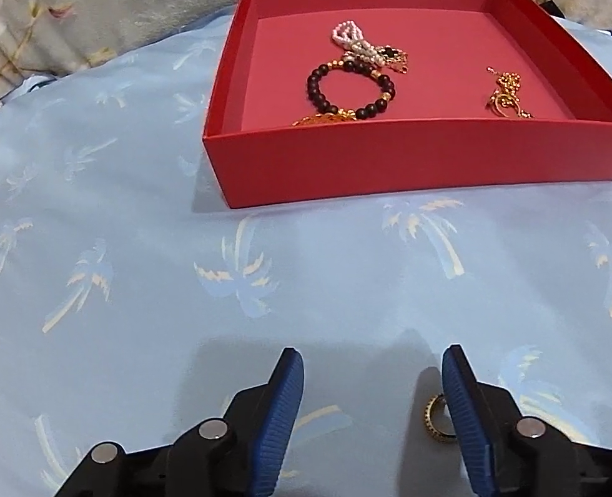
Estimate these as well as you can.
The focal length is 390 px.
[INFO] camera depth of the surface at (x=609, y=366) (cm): 11
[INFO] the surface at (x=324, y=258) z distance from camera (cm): 17
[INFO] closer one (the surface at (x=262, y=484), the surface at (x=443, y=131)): surface at (x=262, y=484)
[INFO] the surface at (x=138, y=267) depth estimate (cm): 17
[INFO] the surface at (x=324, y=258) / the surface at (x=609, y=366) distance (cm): 13
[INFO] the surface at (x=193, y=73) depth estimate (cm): 30
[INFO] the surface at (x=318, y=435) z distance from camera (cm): 12
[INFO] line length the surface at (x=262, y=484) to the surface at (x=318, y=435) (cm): 5
